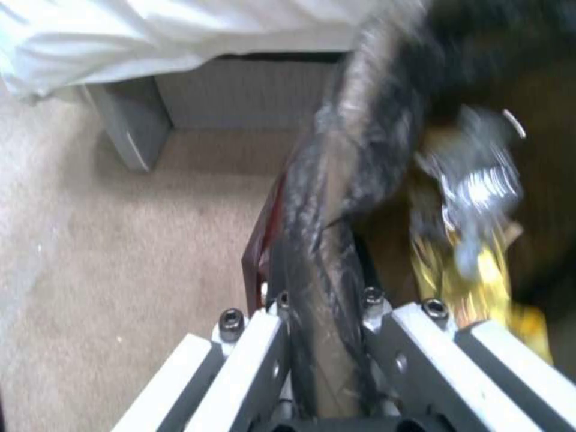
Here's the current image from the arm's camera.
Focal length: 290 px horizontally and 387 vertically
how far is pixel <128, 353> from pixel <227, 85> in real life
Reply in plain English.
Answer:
The straight-line distance between pixel <227, 85> and pixel <128, 353> is 0.405 m.
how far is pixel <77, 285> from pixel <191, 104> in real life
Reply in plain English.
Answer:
The straight-line distance between pixel <191, 104> and pixel <77, 285> is 0.340 m.
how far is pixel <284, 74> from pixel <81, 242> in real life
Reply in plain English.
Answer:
The straight-line distance between pixel <81, 242> and pixel <284, 74> is 0.457 m.
